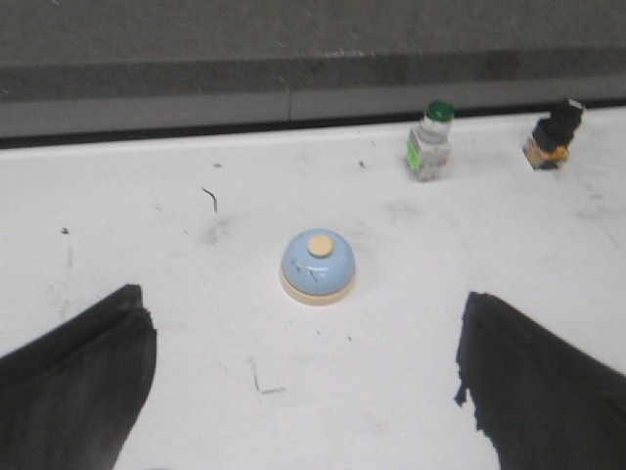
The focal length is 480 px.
closer one? the surface at (469, 59) / the surface at (488, 117)
Answer in JSON. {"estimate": "surface at (469, 59)"}
Farther one, the surface at (95, 135) or the surface at (191, 365)? Answer in JSON. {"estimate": "surface at (95, 135)"}
Depth of the surface at (167, 33) from the viewer (cm)? Answer in JSON. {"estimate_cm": 45.0}
Quick one: depth of the surface at (338, 278) (cm)? Answer in JSON. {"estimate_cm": 37.5}
I'd like the distance from the camera to the surface at (132, 362). In cm, please. Answer in JSON. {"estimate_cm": 9.3}
Length of the straight line joining the surface at (95, 135) and the surface at (191, 365) (cm)? Answer in JSON. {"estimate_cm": 27.2}
